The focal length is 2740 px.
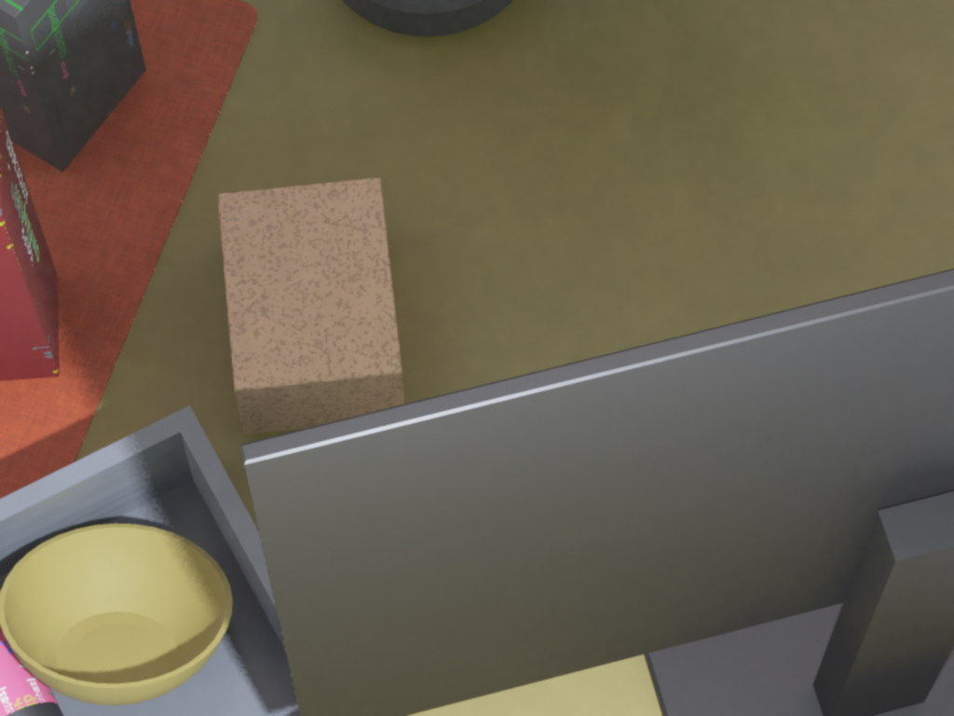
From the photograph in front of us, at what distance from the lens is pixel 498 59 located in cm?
164.8

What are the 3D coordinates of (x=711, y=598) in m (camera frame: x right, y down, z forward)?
(0.111, 0.114, 1.295)

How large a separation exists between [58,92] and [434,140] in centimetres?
22.6

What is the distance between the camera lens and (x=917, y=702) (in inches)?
58.01

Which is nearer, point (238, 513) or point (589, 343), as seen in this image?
point (238, 513)

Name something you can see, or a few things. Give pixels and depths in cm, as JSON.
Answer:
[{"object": "box", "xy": [309, 304], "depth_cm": 151.2}]

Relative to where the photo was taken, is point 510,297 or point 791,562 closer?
point 791,562

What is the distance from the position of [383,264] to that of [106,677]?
0.893 feet

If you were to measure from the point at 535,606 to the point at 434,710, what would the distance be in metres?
0.270

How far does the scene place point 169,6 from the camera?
65.43 inches

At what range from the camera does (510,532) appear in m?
1.135

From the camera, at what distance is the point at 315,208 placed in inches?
60.45

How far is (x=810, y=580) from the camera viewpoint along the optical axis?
4.297ft

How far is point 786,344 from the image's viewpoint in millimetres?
1026

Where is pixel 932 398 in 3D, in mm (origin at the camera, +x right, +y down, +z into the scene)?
(186, 17, 1123)

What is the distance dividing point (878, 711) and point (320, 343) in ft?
1.186

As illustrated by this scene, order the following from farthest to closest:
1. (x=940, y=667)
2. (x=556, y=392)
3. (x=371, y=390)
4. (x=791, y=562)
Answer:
(x=371, y=390)
(x=940, y=667)
(x=791, y=562)
(x=556, y=392)

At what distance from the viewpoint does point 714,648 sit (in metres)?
1.490
